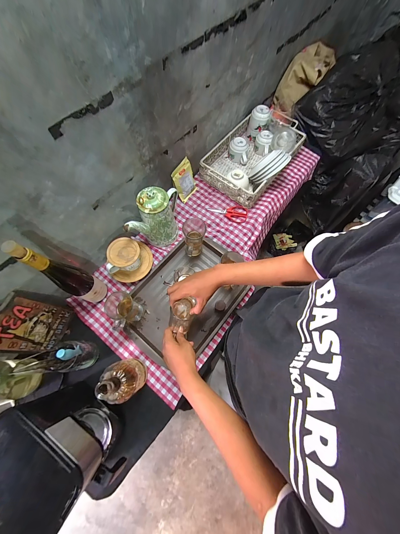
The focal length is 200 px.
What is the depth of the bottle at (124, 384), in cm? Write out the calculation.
Edges: (98, 400), (141, 362)
Physical size ~ 14.6 cm
Size in the image = sqrt((141 - 98)**2 + (400 - 362)**2) = 57 px
Depth = focal length * physical size / size in the image = 200 * 14.6 / 57 = 51.2 cm
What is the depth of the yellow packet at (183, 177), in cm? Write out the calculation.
Edges: (186, 157), (183, 202)
Physical size ~ 17.4 cm
Size in the image = sqrt((186 - 183)**2 + (202 - 157)**2) = 45 px
Depth = focal length * physical size / size in the image = 200 * 17.4 / 45 = 77.3 cm
